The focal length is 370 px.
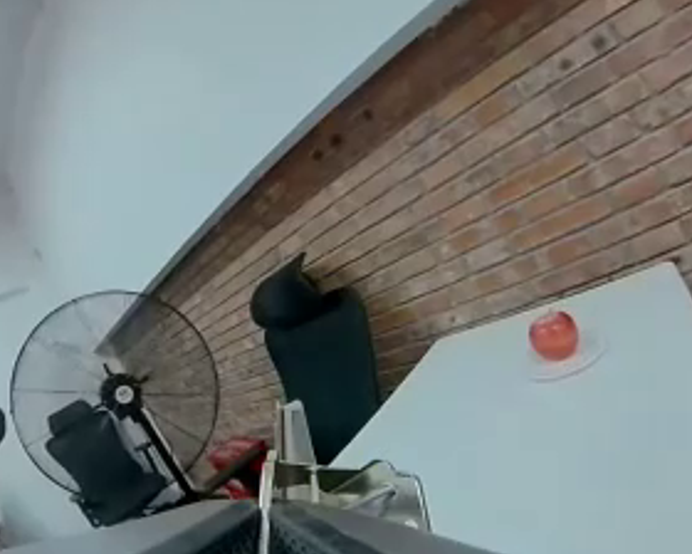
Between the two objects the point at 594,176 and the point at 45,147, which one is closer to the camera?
the point at 594,176

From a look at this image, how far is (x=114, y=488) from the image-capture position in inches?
77.89

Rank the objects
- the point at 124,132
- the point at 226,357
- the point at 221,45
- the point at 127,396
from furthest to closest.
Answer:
the point at 226,357 → the point at 124,132 → the point at 127,396 → the point at 221,45

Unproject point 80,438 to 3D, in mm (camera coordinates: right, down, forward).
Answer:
(-1775, 1083, 1969)

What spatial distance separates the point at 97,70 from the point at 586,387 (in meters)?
1.93

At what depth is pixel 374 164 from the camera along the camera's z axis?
1.03 meters

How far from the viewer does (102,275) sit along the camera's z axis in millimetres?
1848

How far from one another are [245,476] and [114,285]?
1292mm

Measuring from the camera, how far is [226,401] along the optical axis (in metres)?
1.80

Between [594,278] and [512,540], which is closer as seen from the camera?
[512,540]

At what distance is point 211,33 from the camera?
0.99 m

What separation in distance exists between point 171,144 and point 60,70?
40.47 inches

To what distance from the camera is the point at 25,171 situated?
6.767 feet

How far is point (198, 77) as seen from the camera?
106.8 centimetres

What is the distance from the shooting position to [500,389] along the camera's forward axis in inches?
24.89

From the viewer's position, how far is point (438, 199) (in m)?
0.97

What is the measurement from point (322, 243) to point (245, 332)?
23.33 inches

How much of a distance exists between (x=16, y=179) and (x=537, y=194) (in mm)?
3325

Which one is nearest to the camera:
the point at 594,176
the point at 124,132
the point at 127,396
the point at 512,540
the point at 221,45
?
the point at 512,540

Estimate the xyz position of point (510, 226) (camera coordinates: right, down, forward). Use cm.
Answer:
(39.4, -12.4, 90.2)

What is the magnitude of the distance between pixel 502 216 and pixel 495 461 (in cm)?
61.1

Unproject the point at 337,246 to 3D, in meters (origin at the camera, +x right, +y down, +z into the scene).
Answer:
(-0.025, -0.096, 1.171)

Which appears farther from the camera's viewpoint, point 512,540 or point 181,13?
point 181,13
